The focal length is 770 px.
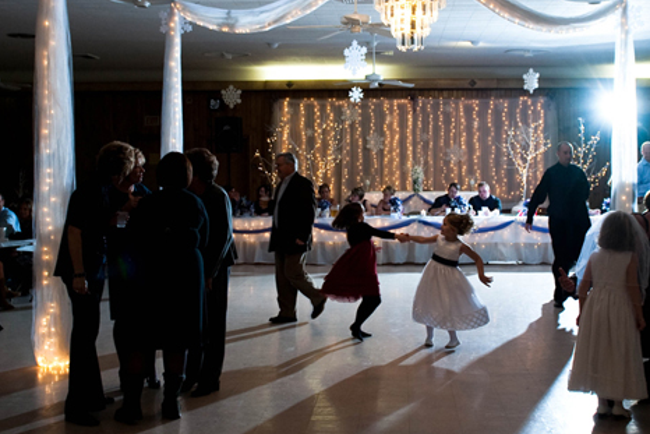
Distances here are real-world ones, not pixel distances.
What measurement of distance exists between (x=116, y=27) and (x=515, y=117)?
7898 millimetres

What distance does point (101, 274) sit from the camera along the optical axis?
14.8 ft

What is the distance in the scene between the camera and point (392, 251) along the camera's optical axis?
11.2m

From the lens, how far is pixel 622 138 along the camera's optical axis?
6.92 m

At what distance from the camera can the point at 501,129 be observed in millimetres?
14995

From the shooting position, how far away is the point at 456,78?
48.9 ft

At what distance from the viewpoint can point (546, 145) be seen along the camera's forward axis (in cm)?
1488

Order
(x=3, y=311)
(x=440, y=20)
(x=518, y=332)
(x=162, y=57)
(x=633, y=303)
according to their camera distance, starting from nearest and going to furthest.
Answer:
(x=633, y=303)
(x=518, y=332)
(x=3, y=311)
(x=440, y=20)
(x=162, y=57)

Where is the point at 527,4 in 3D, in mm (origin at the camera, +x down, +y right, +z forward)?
(-2521, 2417, 8892)

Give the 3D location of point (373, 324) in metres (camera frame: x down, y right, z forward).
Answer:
(0.96, 0.44, 6.94)

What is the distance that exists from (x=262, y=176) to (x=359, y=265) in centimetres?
942

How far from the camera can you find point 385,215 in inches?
457

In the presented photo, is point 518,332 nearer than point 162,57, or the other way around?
point 518,332

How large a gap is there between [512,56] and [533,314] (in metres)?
7.24

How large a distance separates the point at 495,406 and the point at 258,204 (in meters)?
8.87

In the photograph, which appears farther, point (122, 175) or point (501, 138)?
point (501, 138)

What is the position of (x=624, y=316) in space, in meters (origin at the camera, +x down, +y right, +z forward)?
(0.54, 1.64, 4.13)

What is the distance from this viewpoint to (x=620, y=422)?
4.18m

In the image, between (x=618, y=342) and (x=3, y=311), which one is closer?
(x=618, y=342)

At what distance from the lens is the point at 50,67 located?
5.19 meters

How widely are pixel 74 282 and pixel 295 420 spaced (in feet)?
4.70

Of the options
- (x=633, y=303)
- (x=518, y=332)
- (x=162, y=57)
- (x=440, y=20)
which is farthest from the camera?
(x=162, y=57)

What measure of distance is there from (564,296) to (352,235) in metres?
2.39
